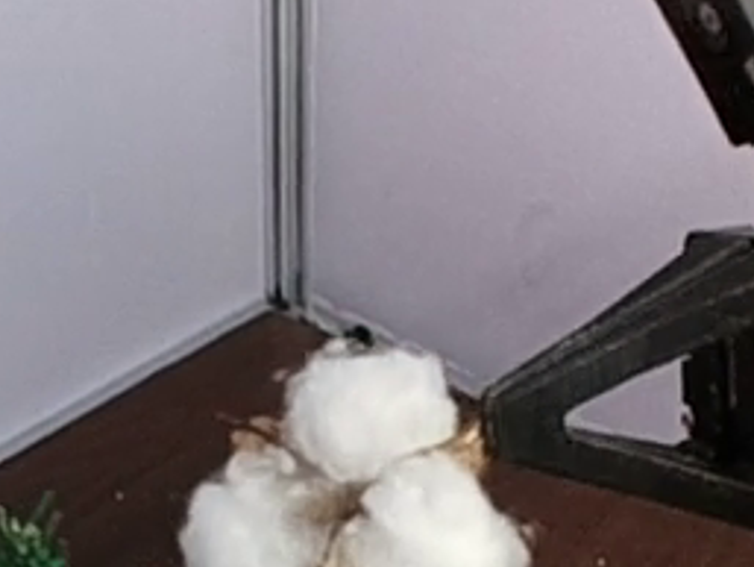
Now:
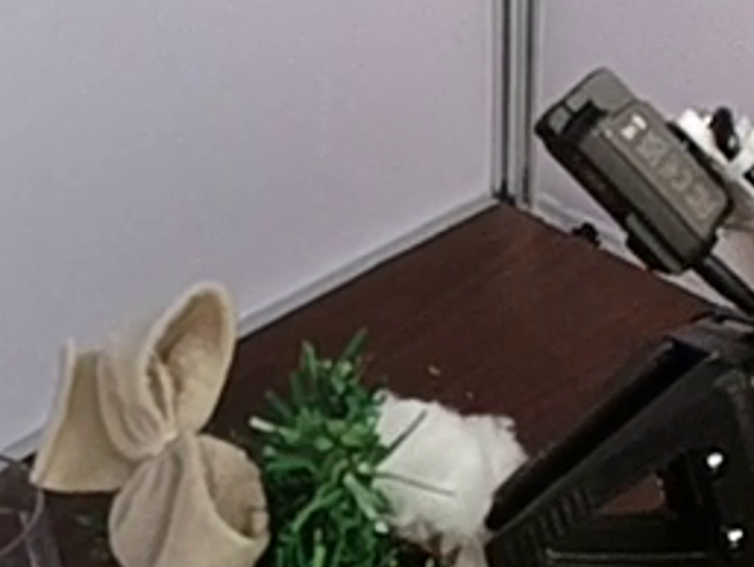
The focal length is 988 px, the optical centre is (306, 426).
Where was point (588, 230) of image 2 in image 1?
[361, 332]
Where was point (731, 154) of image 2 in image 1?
moved
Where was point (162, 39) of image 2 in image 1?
out of view
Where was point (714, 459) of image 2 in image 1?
moved
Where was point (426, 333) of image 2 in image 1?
[195, 443]
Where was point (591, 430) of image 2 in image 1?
moved
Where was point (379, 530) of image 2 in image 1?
out of view
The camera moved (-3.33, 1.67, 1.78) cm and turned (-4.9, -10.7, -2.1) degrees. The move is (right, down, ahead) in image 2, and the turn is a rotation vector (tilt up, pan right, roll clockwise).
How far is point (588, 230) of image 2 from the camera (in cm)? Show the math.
Same point in image 1: (361, 332)
Lens distortion: too large to triangulate
Depth ≈ 85.4 cm
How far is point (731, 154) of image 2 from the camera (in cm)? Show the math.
Same point in image 1: it moved, so can't triangulate
Depth ≈ 22.6 cm
